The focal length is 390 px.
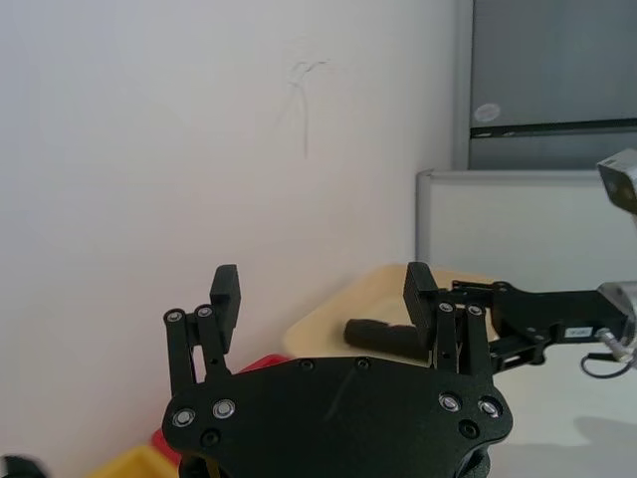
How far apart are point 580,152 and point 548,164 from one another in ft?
0.278

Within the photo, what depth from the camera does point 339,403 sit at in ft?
0.348

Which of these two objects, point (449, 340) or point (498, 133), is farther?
point (498, 133)

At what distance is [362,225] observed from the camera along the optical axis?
0.788 m

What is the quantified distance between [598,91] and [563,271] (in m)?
0.580

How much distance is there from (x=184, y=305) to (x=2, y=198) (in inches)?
8.38

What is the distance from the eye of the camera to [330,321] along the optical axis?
0.634 metres

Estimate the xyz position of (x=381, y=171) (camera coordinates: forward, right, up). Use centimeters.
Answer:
(82.4, 12.9, 12.8)

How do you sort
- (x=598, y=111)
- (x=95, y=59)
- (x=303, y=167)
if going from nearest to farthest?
(x=95, y=59), (x=303, y=167), (x=598, y=111)

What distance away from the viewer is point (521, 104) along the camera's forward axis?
1.167 m

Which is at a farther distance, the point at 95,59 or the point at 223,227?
the point at 223,227

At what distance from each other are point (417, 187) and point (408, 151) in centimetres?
10.6

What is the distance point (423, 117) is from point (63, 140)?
2.685ft

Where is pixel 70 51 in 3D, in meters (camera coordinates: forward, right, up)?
(0.326, -0.209, 0.152)

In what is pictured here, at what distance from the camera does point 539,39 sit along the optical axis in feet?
3.630

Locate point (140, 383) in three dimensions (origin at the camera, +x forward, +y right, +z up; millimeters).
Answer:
(425, -196, -165)

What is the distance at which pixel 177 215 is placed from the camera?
0.437m

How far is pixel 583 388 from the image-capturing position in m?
0.584

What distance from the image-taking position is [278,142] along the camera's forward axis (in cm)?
55.2

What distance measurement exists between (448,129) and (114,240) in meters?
0.993

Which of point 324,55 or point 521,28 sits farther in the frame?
point 521,28

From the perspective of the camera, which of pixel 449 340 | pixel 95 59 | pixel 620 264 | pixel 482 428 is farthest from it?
pixel 620 264

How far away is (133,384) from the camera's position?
1.374 ft
